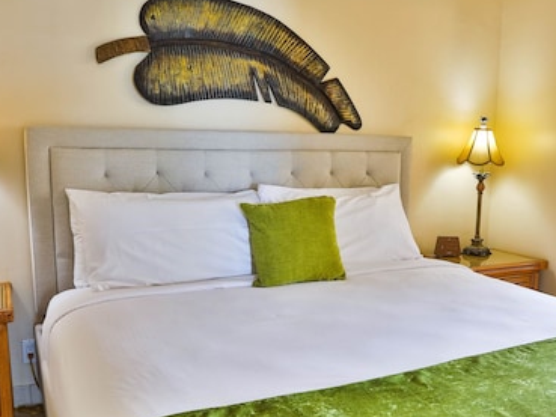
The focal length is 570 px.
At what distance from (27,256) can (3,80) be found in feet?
2.63

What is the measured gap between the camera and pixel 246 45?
3.10 m

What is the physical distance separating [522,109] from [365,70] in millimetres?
1077

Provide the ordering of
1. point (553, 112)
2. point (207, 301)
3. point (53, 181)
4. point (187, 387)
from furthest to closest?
1. point (553, 112)
2. point (53, 181)
3. point (207, 301)
4. point (187, 387)

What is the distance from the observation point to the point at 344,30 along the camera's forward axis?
336cm

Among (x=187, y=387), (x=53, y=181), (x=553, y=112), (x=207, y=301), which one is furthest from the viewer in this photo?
(x=553, y=112)

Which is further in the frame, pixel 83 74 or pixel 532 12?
pixel 532 12

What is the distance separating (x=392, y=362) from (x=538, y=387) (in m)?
0.41

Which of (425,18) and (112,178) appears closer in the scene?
(112,178)

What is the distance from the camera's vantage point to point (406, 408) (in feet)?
4.35

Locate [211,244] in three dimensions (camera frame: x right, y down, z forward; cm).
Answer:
(-30, 17, 264)

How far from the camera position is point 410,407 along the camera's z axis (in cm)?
133

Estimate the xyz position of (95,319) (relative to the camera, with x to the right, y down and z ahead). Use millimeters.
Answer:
(-646, 401, 2088)

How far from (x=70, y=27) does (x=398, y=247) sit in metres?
1.92

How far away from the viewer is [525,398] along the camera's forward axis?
4.48 feet

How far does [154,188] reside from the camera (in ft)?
9.55

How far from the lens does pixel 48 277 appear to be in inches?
109

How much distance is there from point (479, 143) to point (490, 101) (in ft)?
1.31

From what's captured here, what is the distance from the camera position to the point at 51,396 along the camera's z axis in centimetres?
208

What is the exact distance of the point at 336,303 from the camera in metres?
2.26

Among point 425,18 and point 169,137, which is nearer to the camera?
point 169,137

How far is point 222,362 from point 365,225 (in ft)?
5.02

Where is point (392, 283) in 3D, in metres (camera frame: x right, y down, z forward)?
(0.52, 0.34, 2.56)
